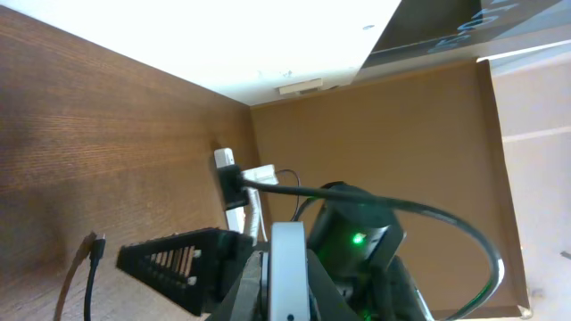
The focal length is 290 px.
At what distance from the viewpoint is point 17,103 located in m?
0.23

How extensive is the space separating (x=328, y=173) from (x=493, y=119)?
547 mm

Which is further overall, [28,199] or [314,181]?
[314,181]

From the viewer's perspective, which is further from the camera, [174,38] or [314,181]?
[314,181]

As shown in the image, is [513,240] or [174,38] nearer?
[174,38]

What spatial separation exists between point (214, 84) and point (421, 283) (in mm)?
914

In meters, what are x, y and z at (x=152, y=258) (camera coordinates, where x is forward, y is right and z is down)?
(0.234, -0.109, 0.079)

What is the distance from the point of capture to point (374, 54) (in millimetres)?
915

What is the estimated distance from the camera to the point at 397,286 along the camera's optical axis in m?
0.27

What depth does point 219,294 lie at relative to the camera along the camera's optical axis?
8.94 inches

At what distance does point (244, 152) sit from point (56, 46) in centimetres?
57.9

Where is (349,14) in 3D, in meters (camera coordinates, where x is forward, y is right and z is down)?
(0.396, 0.086, -0.201)

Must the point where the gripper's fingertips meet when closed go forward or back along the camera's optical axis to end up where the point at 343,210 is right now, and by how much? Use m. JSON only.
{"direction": "forward", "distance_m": 0.135}

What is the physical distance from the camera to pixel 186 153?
1.605 feet

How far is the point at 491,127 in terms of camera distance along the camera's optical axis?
912 mm

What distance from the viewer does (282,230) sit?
8.5 centimetres

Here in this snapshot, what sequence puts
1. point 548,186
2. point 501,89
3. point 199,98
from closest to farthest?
point 199,98 < point 501,89 < point 548,186

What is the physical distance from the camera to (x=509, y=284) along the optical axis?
944 mm

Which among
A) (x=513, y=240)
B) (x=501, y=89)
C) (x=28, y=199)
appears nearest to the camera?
(x=28, y=199)

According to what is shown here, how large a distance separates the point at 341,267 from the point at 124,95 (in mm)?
320

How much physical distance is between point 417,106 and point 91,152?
91.9 centimetres

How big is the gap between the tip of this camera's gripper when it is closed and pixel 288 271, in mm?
19

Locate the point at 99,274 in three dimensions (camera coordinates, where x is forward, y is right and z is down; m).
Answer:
(0.274, -0.178, 0.108)

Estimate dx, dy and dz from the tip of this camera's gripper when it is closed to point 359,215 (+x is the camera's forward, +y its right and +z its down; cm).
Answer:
(13.7, 6.0, 1.0)

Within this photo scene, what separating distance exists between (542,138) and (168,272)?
2884 mm

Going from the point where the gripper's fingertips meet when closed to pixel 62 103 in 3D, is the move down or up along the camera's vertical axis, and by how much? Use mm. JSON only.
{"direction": "up", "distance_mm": 87}

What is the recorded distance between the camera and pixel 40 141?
240mm
